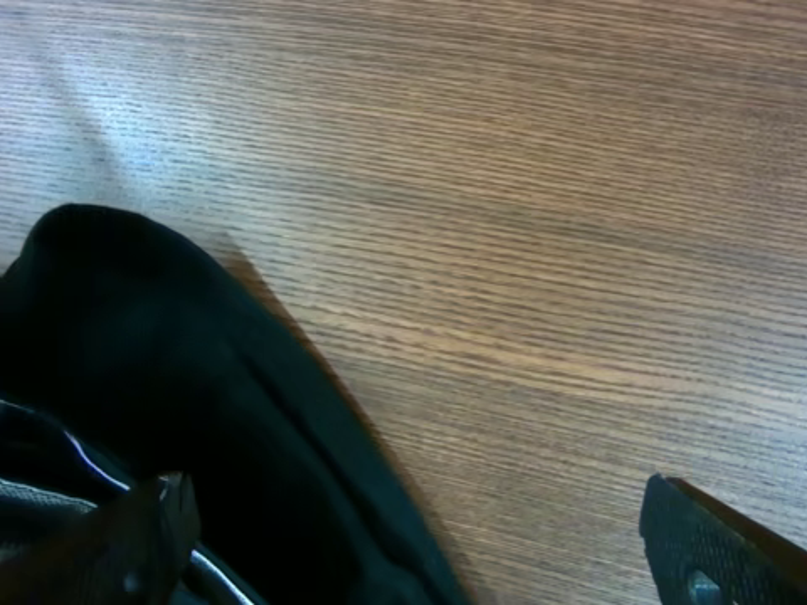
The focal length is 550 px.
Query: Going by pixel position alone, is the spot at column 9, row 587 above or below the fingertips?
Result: below
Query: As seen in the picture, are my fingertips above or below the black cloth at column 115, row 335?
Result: below
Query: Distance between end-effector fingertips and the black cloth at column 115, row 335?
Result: 145 mm
